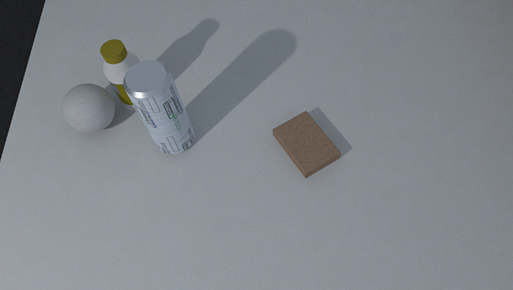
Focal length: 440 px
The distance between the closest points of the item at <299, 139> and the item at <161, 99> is 11 cm.
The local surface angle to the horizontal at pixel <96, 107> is 52°.
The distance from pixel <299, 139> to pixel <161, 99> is 18 cm.
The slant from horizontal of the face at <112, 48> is 0°.
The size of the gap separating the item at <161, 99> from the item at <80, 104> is 6 cm.
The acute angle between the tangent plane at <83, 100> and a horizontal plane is 22°.
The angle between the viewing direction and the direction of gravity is 30°.
